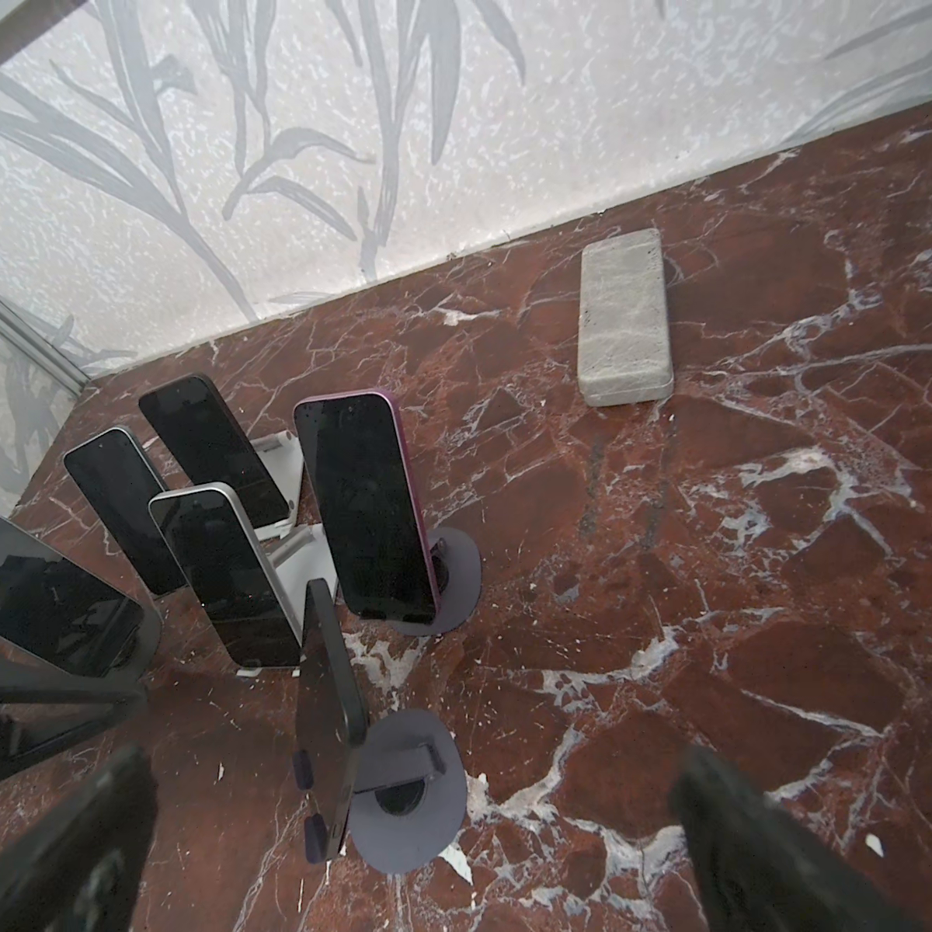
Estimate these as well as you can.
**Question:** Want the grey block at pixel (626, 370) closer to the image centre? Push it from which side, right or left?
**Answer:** right

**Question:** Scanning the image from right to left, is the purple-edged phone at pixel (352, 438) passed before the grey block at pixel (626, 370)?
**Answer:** no

